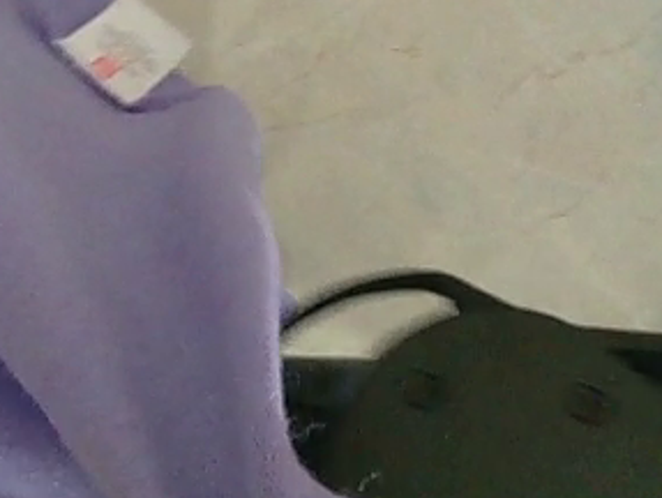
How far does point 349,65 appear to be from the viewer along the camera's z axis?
15.74 inches

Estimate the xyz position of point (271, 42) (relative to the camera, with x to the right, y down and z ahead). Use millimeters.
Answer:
(-26, -88, 381)

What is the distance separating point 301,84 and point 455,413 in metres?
0.257

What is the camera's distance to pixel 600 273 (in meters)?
0.462

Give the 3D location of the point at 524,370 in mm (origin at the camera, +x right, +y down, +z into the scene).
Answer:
(32, 20, 153)

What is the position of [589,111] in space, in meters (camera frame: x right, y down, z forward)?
(0.134, -0.072, 0.476)

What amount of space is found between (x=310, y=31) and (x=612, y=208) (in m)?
0.189

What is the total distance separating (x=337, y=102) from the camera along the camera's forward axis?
1.292 ft

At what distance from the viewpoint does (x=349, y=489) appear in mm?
147

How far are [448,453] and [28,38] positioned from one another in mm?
214

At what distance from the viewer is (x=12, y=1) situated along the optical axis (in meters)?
0.299

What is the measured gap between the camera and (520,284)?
433 mm

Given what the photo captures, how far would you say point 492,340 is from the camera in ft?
0.504

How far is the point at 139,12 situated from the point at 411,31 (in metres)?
0.138

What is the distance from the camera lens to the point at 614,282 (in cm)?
46.7

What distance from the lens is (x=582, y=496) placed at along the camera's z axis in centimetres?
15.0

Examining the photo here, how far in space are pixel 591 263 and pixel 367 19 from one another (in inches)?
6.56
